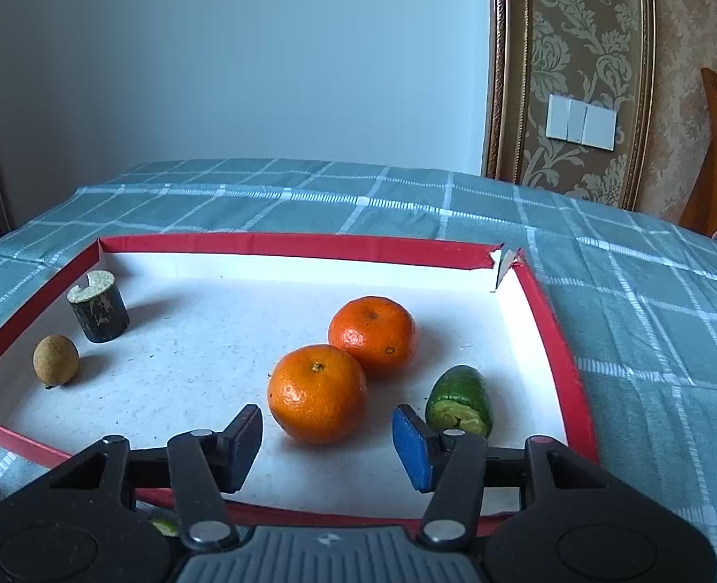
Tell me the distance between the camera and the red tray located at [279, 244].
Approx. 27.4 cm.
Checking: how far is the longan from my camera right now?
Approx. 17.1 cm.
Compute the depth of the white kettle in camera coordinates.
White kettle not found.
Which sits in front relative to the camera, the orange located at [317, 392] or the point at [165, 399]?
The orange located at [317, 392].
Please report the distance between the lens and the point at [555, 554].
Approx. 4.6 cm.
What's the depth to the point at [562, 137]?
Approx. 69.2 cm.
